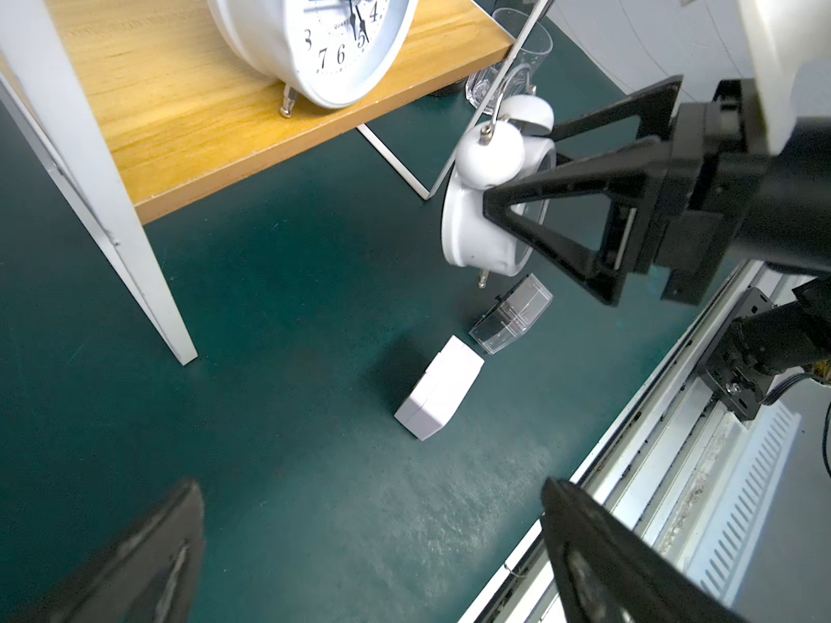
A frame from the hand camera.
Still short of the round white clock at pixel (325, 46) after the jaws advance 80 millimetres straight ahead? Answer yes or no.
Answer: Yes.
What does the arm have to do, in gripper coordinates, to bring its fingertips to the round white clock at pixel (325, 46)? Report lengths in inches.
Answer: 0.9 inches to the left, 4.4 inches up and 4.4 inches forward.
